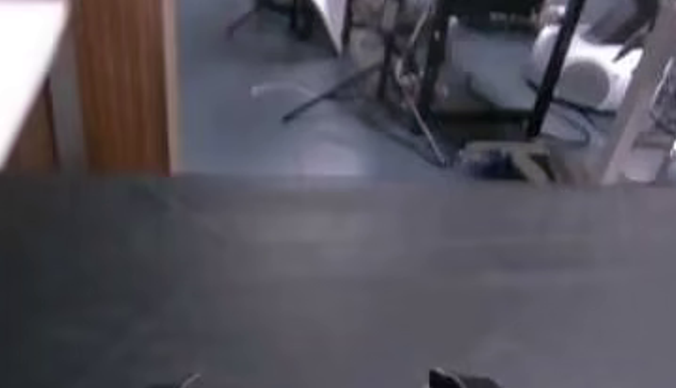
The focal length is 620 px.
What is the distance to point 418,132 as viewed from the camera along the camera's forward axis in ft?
7.865

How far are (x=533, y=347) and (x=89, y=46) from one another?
0.889 metres

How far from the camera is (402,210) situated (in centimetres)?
43.9

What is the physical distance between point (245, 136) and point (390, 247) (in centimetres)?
189.4

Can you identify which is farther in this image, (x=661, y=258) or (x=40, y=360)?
(x=661, y=258)

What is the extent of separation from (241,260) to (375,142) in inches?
77.33

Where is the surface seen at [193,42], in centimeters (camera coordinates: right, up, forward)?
(-70.2, 72.3, 299.0)

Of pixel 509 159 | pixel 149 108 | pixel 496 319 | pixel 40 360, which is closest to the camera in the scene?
pixel 40 360

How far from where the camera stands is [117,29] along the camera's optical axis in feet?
2.971

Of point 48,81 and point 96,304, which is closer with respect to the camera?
point 96,304

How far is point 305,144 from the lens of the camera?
7.338 ft

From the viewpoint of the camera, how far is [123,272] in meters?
0.344

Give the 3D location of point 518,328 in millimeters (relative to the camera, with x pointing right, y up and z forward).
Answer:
(102, -76, 353)

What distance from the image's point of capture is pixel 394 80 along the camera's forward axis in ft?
7.596

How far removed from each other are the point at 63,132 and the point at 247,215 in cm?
68.0

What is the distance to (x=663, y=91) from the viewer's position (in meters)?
3.027

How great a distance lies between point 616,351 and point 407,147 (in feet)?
6.482

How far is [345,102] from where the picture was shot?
258.1 cm

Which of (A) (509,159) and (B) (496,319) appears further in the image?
(A) (509,159)

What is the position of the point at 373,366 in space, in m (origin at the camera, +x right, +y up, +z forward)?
(0.018, -0.088, 0.313)

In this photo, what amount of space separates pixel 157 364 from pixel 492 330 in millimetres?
183

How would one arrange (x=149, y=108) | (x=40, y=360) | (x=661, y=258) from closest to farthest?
(x=40, y=360)
(x=661, y=258)
(x=149, y=108)

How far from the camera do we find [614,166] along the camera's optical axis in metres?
1.821
